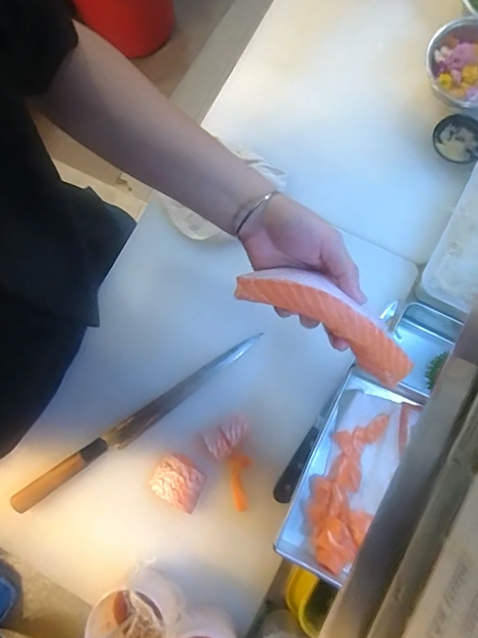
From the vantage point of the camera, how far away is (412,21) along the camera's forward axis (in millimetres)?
706

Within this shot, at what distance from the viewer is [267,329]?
0.63 metres

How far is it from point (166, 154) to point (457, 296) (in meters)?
0.39

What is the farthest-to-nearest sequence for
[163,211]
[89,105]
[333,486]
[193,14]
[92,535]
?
[193,14] > [163,211] > [92,535] > [333,486] > [89,105]

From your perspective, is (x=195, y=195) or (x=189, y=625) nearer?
(x=195, y=195)

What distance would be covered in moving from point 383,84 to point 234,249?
1.224 ft

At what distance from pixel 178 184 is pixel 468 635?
0.41 meters

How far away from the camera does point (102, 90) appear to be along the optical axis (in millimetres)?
408

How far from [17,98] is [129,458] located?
1.482 ft

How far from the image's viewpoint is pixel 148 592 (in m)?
0.49

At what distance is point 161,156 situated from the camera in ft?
1.38

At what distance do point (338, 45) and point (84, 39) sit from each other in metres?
0.48

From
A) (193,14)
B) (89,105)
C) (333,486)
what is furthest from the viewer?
(193,14)

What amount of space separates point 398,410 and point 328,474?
10.6 cm

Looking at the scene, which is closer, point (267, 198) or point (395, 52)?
point (267, 198)

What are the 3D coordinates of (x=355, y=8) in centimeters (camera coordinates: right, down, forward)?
(18.6, -49.7, 71.9)

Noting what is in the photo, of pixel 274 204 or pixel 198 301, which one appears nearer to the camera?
pixel 274 204

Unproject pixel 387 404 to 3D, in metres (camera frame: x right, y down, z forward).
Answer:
(0.168, 0.097, 0.508)

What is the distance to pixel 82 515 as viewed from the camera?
1.974 ft

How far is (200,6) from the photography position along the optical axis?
195.7 centimetres

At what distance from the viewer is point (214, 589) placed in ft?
1.84

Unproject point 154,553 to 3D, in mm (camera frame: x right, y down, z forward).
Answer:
(-109, 303, 581)

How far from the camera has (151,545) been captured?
0.58m
